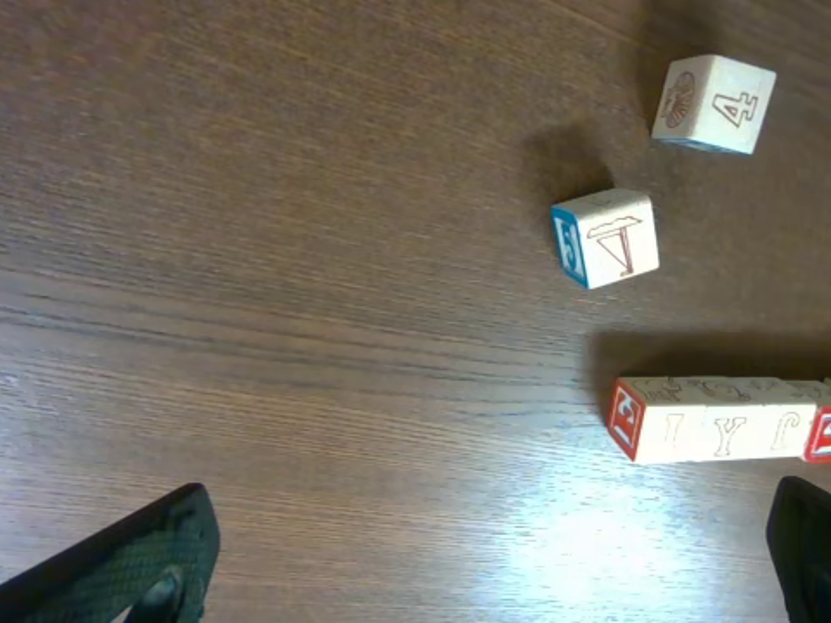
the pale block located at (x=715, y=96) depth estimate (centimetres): 20.5
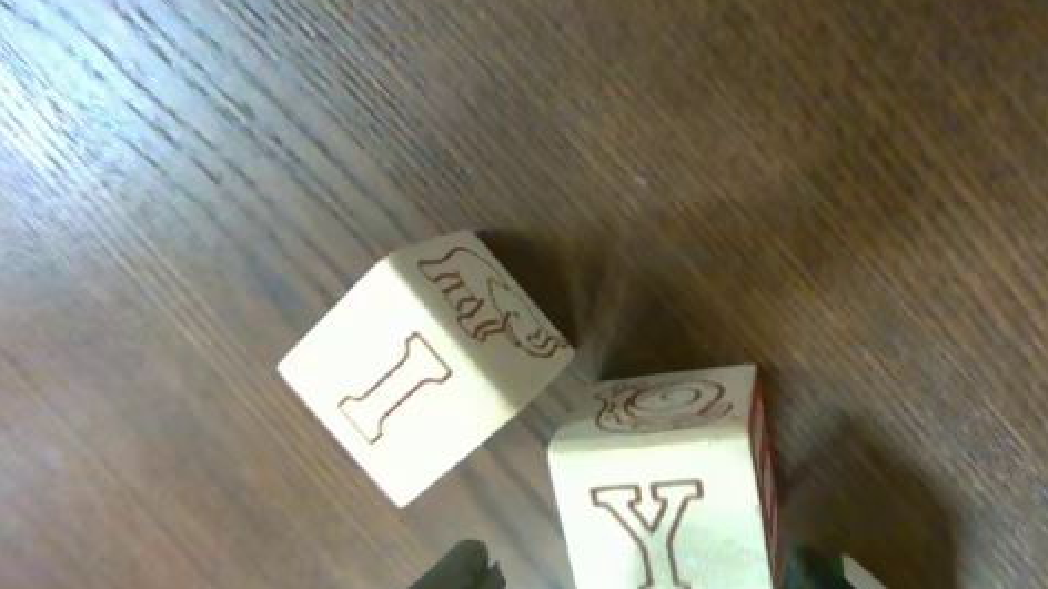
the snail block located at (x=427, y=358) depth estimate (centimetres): 10.8
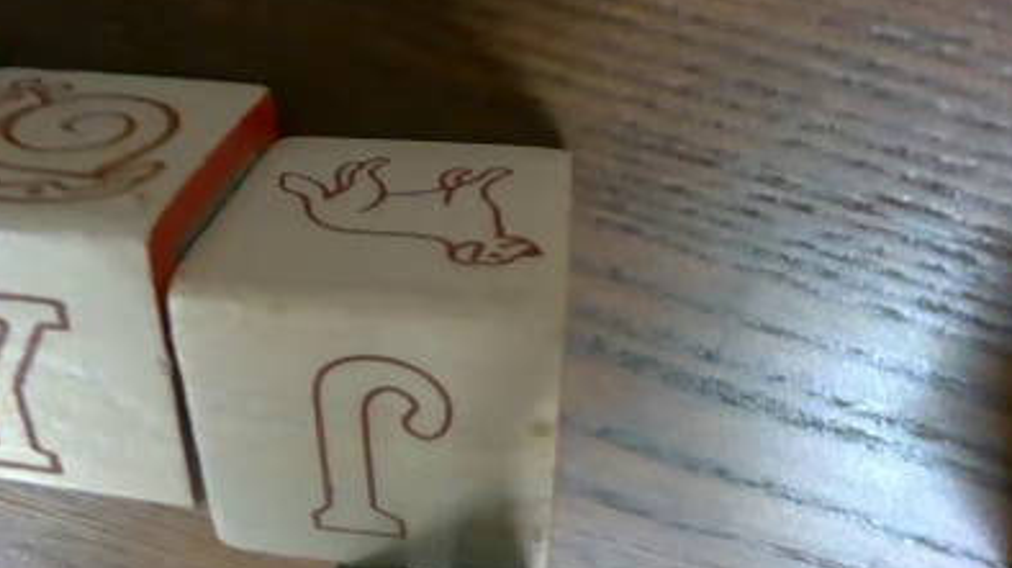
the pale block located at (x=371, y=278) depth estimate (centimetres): 6.1
